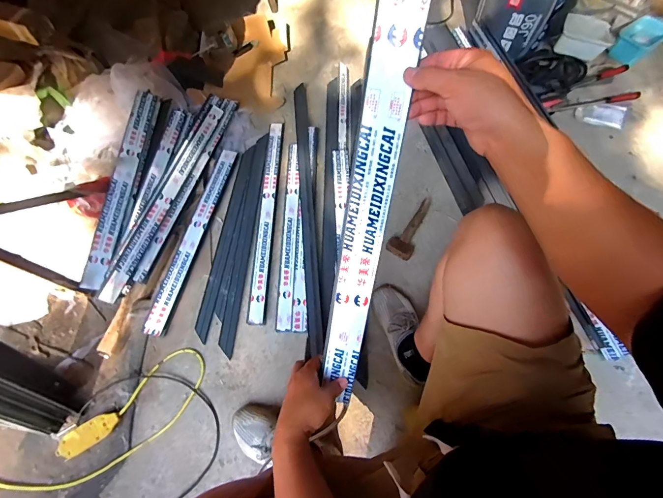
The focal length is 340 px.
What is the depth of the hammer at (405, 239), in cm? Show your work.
Opposite edges: (431, 198), (386, 250)
Physical size parallel to the image plane ≈ 21.0 cm
Apparent size = √((431 - 386)² + (250 - 198)²) = 69 px
Distance = focal length · physical size / apparent size = 340 · 21.0 / 69 = 103.5 cm
